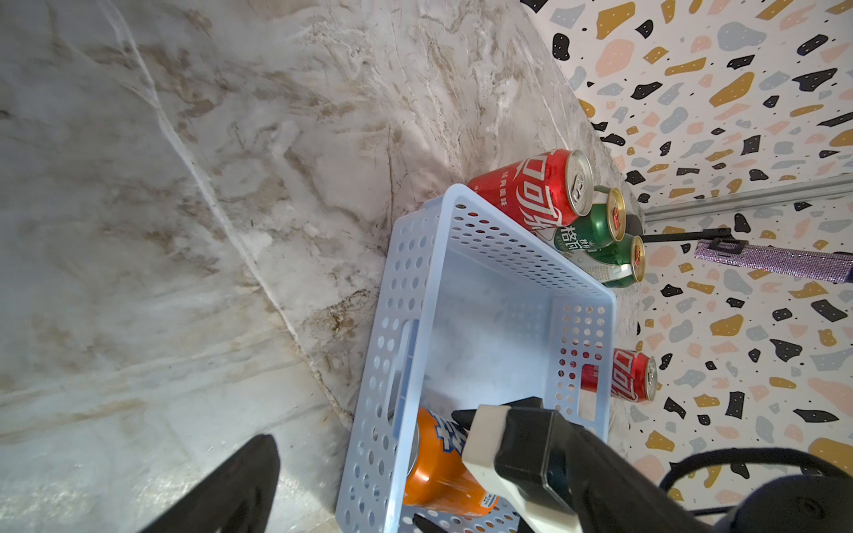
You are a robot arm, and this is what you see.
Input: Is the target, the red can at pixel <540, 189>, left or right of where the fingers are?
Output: Right
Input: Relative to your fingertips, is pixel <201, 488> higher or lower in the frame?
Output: Lower
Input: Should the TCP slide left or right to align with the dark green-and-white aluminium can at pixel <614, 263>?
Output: Right
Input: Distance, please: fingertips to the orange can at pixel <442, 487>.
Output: Roughly 14.6 cm
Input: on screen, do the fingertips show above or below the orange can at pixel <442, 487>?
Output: Above
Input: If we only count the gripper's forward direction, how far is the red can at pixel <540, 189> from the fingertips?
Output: Roughly 19.5 cm
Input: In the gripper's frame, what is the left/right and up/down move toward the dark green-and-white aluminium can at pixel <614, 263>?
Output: Right: 22.8 cm / down: 5.7 cm
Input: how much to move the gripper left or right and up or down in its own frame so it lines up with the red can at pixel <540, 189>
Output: Right: 10.1 cm / up: 3.6 cm
